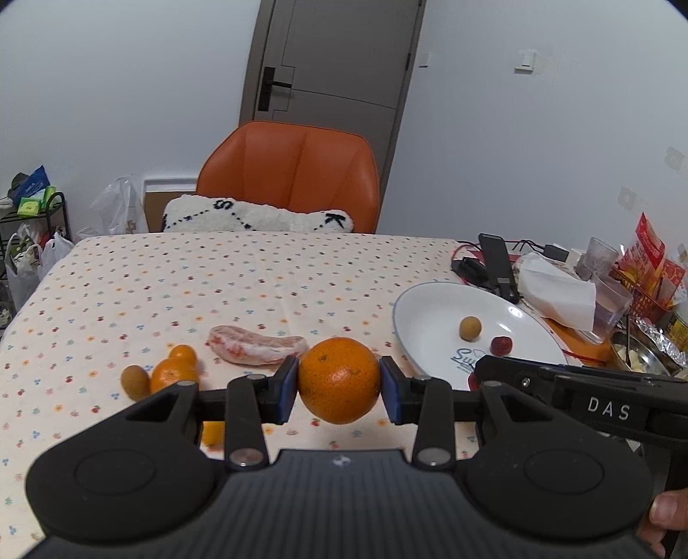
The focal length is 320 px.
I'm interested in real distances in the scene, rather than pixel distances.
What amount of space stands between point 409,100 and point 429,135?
328mm

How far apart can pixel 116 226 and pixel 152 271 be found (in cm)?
123.8

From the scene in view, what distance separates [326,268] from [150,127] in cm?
147.3

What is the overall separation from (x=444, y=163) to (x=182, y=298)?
1363 millimetres

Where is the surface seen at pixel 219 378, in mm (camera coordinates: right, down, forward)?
(-102, 77, 248)

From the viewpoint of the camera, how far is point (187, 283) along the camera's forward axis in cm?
35.1

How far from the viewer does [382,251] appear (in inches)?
20.80

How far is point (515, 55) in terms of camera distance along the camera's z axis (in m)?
0.855

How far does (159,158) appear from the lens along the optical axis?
1364 millimetres

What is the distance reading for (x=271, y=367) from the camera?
27.0cm

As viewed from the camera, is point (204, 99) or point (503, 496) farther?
point (204, 99)

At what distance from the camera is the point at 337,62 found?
54.30 inches

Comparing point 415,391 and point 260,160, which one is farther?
point 260,160

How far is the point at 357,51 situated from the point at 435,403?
1822mm

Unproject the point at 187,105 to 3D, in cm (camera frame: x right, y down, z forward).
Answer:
(-76.7, -90.8, 127.3)

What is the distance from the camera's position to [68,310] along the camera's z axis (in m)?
0.260

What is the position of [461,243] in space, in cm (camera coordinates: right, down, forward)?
(25.7, -9.3, 64.7)

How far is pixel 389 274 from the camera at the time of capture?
1.513ft

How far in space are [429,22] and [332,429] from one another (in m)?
1.967

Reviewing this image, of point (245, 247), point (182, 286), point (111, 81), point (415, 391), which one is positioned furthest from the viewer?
point (111, 81)

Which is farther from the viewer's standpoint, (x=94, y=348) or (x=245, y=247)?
(x=245, y=247)

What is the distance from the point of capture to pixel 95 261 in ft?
1.146

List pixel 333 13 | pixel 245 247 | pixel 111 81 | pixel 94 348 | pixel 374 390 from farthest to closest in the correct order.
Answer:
pixel 333 13 → pixel 111 81 → pixel 245 247 → pixel 94 348 → pixel 374 390
